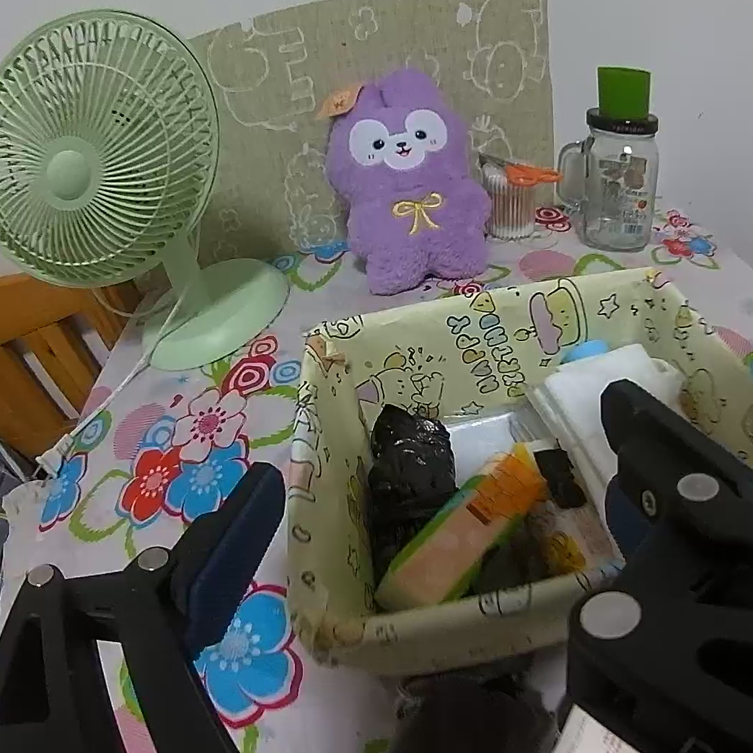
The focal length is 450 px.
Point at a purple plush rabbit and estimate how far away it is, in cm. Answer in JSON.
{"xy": [412, 182], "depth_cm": 37.0}
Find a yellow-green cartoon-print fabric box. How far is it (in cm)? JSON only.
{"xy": [474, 334], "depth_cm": 23.2}
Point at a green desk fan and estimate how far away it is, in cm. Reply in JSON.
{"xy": [99, 168], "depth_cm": 20.8}
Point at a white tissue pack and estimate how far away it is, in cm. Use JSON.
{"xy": [589, 392], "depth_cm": 17.8}
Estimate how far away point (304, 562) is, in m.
0.127
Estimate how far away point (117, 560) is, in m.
0.218
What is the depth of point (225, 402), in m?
0.328
